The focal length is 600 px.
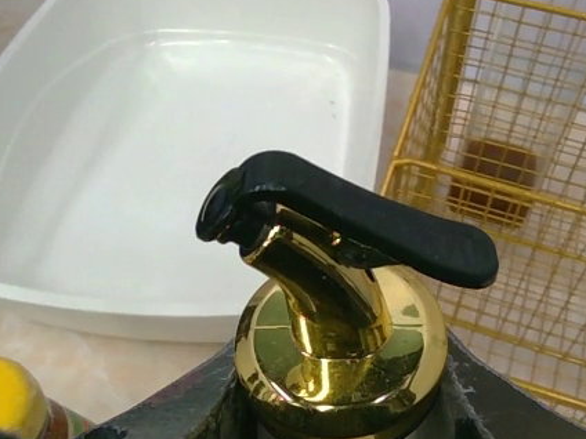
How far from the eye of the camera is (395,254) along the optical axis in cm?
7.7

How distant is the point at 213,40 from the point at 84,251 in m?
0.25

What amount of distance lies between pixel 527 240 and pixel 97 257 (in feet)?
1.02

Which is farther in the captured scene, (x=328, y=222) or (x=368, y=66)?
(x=368, y=66)

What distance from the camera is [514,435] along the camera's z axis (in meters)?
0.07

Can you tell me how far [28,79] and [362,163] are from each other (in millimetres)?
263

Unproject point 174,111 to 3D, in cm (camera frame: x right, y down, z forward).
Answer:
(-10.0, -9.4, 53.5)

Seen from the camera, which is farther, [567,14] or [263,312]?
[567,14]

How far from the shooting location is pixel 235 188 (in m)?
0.07

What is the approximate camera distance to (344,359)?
0.09 m

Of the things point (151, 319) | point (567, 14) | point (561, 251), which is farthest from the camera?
point (561, 251)

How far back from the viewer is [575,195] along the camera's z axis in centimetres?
45.4

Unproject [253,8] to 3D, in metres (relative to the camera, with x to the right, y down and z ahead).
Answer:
(-0.034, -0.193, 0.561)

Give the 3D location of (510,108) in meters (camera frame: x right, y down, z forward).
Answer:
(0.123, -0.063, 0.328)

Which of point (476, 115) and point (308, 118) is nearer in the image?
point (476, 115)

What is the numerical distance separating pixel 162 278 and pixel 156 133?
0.491 feet

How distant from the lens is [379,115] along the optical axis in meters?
0.41

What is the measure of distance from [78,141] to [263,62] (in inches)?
7.06

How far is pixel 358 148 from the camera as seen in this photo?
44.7 centimetres

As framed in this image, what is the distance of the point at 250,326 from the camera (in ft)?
0.35

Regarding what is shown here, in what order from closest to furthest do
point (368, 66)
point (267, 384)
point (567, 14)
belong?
1. point (267, 384)
2. point (567, 14)
3. point (368, 66)

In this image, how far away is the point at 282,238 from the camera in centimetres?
7.5
